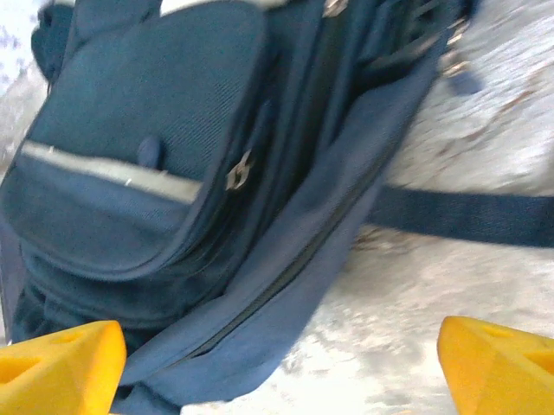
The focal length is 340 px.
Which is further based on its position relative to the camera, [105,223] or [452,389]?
[105,223]

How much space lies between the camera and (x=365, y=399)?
0.179 metres

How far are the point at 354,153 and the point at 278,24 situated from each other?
0.082m

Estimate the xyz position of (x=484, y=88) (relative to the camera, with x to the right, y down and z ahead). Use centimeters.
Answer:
(10.2, -5.9, 16.6)

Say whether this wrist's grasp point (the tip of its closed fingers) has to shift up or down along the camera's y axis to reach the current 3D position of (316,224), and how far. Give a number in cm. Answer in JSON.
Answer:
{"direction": "up", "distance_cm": 2.9}

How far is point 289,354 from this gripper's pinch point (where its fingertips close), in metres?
0.125

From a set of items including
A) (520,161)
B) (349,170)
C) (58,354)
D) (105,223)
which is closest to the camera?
(58,354)

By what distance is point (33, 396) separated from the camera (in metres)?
0.062

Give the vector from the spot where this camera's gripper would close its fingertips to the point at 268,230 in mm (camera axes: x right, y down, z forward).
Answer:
(-5, -26, 48)

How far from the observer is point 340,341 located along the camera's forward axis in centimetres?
19.0

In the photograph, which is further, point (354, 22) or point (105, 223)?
point (105, 223)

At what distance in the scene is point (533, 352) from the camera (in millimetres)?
71

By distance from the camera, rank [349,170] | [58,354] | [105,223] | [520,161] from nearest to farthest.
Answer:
[58,354] → [349,170] → [520,161] → [105,223]

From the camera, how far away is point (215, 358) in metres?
0.161

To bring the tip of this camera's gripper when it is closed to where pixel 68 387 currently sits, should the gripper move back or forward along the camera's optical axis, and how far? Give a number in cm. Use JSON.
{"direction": "back", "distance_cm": 2.2}

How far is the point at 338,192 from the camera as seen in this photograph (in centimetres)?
13.0

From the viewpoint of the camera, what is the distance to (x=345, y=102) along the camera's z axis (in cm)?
14.5

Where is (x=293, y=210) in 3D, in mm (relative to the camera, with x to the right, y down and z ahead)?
(6, 1, 137)

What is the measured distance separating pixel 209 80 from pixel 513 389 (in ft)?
0.542

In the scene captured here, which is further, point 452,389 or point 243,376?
point 243,376

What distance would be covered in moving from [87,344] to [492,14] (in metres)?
0.219

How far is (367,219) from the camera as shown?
189 millimetres

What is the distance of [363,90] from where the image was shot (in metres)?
0.144

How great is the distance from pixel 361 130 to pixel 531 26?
0.106 metres

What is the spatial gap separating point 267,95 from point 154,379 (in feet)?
0.512

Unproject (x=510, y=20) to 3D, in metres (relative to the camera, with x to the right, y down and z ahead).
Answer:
(0.114, -0.092, 0.164)
